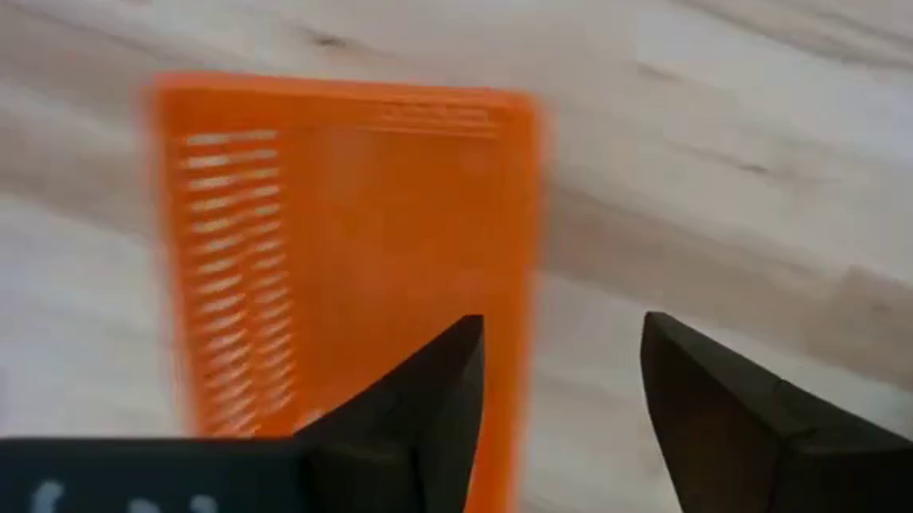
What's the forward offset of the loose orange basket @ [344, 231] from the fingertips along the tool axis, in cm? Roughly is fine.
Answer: 10
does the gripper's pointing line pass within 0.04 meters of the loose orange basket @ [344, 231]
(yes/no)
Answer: no
